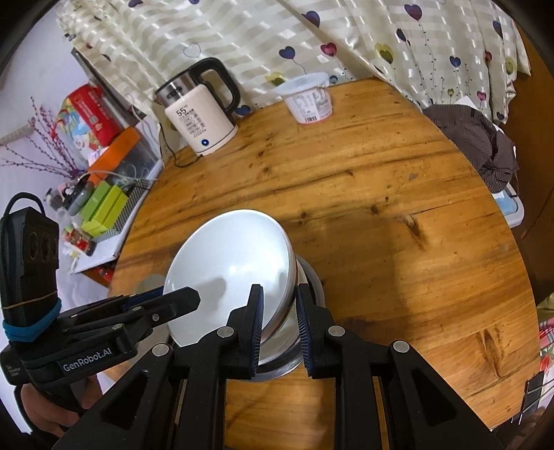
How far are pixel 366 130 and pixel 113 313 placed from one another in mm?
433

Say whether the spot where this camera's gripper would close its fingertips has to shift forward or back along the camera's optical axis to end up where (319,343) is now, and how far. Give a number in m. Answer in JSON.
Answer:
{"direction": "back", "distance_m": 0.055}

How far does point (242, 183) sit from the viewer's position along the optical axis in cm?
37.4

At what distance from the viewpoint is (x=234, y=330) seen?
79mm

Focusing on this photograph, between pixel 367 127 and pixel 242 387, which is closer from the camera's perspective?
pixel 242 387

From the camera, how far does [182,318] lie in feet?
0.493

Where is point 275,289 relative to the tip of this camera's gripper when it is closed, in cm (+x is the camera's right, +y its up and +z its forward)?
(-0.2, -0.3, 2.3)

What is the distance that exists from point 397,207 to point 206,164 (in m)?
0.445

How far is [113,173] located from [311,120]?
710mm

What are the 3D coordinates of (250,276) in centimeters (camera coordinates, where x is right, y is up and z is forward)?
(-2.2, -3.4, 17.5)

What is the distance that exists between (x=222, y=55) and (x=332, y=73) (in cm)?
33.7

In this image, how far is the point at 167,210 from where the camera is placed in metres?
0.454

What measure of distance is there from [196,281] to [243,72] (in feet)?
1.965

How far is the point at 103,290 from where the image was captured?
0.952m

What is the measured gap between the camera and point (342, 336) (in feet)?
0.242

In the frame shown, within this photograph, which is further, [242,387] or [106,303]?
[242,387]

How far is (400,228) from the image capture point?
0.670 ft

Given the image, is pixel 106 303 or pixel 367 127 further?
pixel 367 127

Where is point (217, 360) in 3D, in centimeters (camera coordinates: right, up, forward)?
(-2.0, -4.3, 6.2)

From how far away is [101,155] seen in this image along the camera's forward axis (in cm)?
54.2

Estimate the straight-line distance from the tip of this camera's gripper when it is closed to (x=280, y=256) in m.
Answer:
0.034

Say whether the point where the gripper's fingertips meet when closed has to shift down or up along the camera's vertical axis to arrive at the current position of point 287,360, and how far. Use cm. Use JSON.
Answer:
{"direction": "down", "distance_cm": 6.1}

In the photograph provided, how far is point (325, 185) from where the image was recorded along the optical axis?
28.5 centimetres

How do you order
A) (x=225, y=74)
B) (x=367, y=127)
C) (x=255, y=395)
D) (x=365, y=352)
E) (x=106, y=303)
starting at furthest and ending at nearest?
(x=225, y=74), (x=367, y=127), (x=255, y=395), (x=106, y=303), (x=365, y=352)

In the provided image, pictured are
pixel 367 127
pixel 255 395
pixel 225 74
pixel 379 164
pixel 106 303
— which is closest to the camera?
pixel 106 303

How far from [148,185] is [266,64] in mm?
587

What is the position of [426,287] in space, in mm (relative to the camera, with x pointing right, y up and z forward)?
(141, -49, 160)
